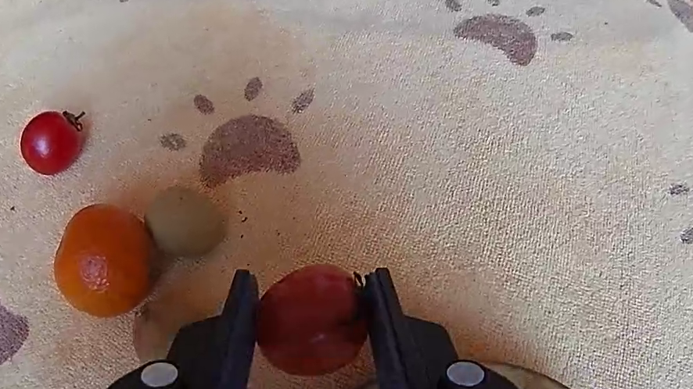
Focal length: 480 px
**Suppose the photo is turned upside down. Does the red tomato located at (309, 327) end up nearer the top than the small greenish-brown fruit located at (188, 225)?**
yes

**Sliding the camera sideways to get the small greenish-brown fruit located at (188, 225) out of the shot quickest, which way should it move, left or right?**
right

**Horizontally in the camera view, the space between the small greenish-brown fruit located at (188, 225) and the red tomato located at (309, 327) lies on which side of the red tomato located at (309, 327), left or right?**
left

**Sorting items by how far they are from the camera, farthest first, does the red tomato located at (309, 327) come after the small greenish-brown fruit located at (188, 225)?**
yes

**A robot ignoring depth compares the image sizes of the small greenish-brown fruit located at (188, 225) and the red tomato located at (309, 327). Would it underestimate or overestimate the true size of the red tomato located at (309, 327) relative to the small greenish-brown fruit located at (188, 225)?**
overestimate

